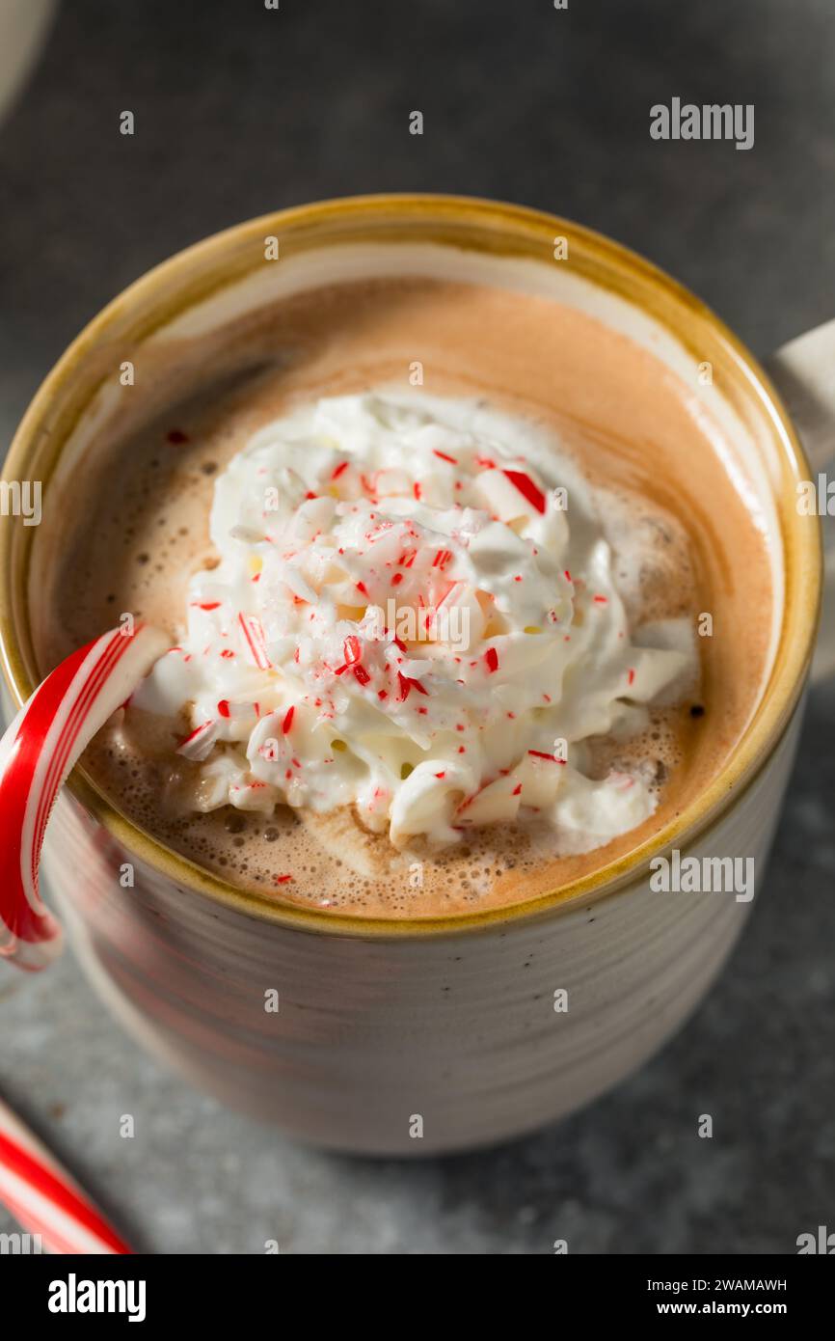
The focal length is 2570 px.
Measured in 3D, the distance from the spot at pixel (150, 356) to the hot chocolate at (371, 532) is 4.8 cm.
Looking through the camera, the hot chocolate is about 26.7 cm away.
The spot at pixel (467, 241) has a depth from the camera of 30.4 cm.
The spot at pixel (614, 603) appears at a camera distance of 27.8 cm.
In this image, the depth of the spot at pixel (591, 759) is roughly 27.5 cm.
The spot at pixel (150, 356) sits 30.1 cm from the camera.
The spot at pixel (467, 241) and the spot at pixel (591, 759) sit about 6.8 cm from each other.
